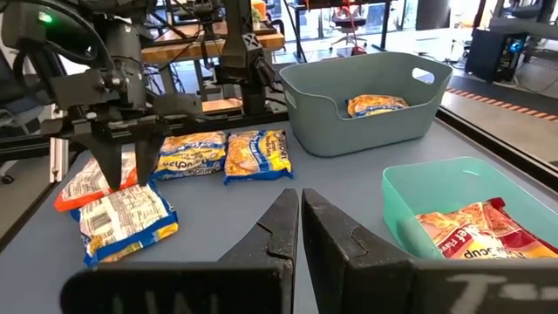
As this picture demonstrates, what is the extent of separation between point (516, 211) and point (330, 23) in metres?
4.723

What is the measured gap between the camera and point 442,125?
548 millimetres

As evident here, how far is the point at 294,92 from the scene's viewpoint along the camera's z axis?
441 mm

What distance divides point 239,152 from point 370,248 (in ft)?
1.328

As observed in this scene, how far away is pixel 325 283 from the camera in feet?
0.250

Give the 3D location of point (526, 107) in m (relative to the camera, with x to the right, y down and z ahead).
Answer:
(2.069, -0.393, 2.335)

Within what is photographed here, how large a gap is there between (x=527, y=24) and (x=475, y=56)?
1.522ft

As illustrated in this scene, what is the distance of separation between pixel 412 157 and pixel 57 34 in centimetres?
49.7

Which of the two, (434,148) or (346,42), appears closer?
(434,148)

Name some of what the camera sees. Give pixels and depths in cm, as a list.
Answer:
- teal tub [453,188]: 35.0 cm

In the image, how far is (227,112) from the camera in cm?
63.8

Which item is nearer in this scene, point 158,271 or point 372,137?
point 158,271

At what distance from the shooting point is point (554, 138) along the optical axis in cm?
192.4

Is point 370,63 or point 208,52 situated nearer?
point 370,63

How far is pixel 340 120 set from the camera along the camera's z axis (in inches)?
17.08

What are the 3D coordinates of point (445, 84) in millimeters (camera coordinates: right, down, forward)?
(276, -116, 463)

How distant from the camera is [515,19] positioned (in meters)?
2.985

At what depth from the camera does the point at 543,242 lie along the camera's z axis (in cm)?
26.0
